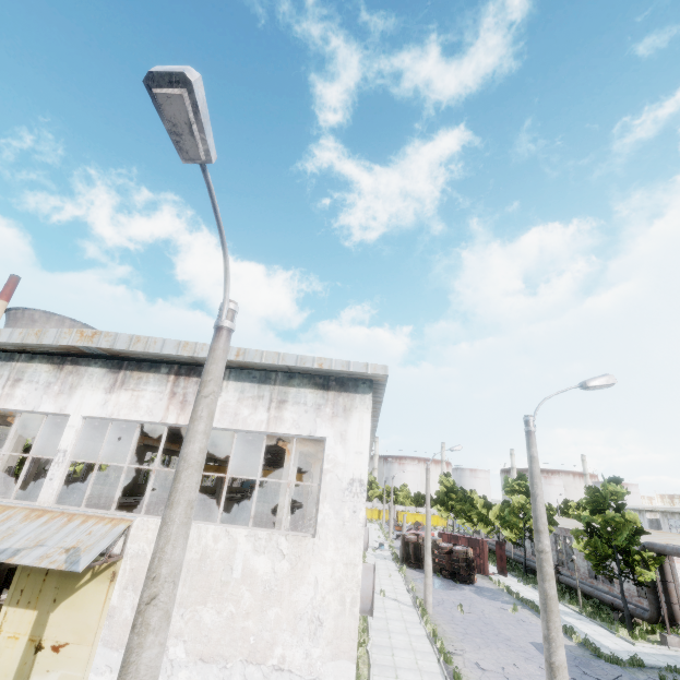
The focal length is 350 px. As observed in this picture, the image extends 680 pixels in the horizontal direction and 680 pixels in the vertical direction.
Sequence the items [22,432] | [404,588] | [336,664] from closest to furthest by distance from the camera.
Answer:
[336,664]
[22,432]
[404,588]

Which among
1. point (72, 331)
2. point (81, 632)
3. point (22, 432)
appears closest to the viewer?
point (81, 632)

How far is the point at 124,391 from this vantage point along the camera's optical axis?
11.3 metres

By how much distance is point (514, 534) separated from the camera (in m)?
36.5

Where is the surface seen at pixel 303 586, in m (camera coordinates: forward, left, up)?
(8.90, 0.93, -6.35)

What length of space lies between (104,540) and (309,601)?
17.8 feet

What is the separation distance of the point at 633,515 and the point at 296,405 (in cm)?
2603

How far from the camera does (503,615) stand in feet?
74.7

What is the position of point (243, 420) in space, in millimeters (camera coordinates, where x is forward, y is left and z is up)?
(10687, 2945, -2513)

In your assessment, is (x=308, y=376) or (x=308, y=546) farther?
(x=308, y=376)

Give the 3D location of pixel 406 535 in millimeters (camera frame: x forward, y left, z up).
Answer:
(36516, -6986, -20676)

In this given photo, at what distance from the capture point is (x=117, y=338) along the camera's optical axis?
11.4m

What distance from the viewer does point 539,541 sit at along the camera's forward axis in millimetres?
8337

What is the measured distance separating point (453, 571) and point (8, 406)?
34.8 meters

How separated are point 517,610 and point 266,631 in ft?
76.7

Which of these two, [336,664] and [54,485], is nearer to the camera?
[336,664]

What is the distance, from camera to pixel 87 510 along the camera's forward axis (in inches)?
397

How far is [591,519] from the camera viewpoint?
2485 cm

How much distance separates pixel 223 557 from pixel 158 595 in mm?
6639

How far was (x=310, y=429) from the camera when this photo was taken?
10.5 m

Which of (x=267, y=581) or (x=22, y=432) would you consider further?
(x=22, y=432)

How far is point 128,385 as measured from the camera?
1138 cm

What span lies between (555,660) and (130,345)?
13.7 metres
